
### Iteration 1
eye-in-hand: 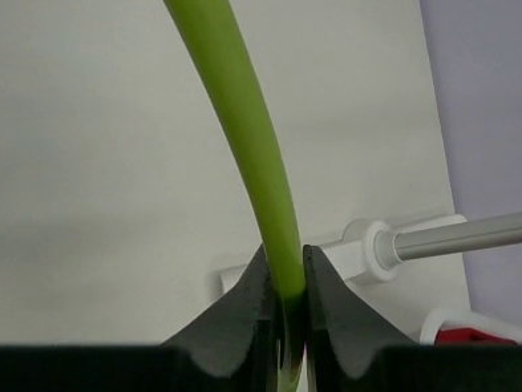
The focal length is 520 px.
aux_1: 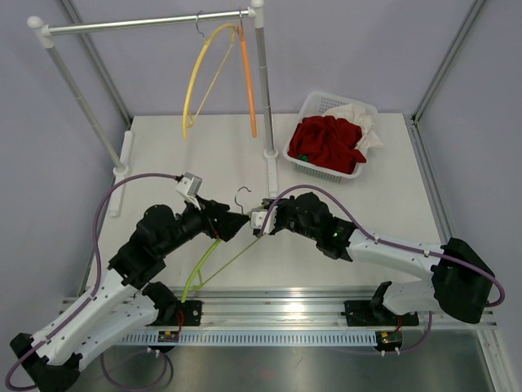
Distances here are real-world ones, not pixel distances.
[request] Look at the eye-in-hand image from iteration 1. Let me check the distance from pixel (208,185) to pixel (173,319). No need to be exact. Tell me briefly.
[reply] Roughly 9 cm in a straight line.

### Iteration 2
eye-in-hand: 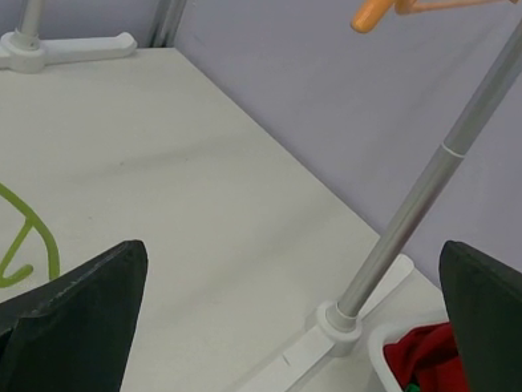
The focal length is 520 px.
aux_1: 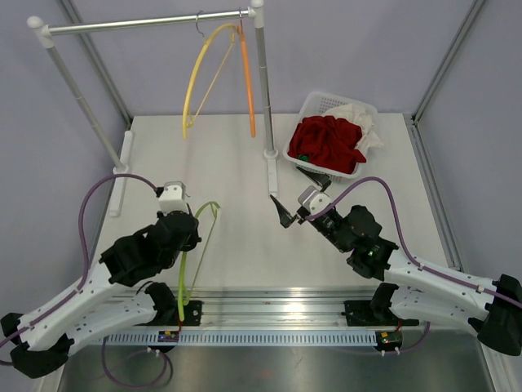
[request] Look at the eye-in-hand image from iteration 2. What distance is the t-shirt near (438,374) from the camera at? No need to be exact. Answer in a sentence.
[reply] Its depth is about 42 cm.
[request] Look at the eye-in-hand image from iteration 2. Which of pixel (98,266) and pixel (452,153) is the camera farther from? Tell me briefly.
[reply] Looks like pixel (452,153).
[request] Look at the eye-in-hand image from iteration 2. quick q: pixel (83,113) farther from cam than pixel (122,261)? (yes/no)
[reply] yes
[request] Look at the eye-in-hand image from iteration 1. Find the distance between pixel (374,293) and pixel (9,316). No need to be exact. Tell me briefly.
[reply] Straight line: 32 cm.
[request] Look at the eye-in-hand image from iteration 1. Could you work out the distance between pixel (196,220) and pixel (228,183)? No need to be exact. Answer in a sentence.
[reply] They're about 4 cm apart.
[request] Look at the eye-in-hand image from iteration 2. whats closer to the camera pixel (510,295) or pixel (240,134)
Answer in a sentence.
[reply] Pixel (510,295) sits closer.
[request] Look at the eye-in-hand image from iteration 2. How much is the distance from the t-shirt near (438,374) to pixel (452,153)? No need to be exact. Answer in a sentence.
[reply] My estimate is 18 cm.
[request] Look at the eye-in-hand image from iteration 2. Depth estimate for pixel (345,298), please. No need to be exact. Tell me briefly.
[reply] Around 54 cm.
